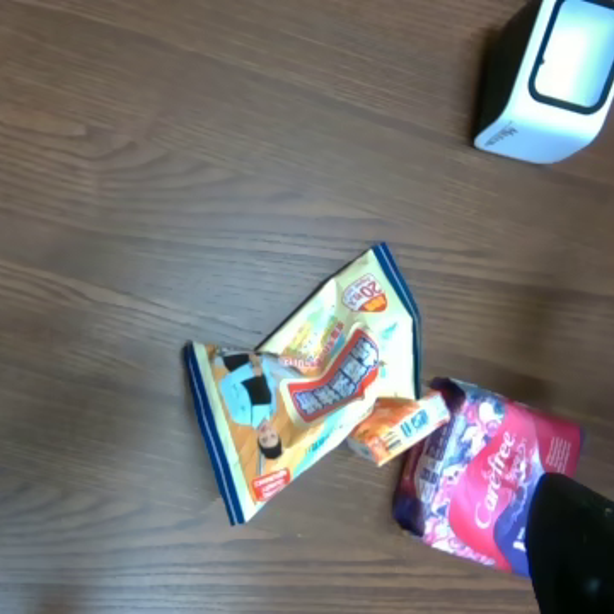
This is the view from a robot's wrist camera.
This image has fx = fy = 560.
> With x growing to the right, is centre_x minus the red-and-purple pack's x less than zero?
yes
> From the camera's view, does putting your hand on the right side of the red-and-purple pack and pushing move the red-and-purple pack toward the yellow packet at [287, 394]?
yes
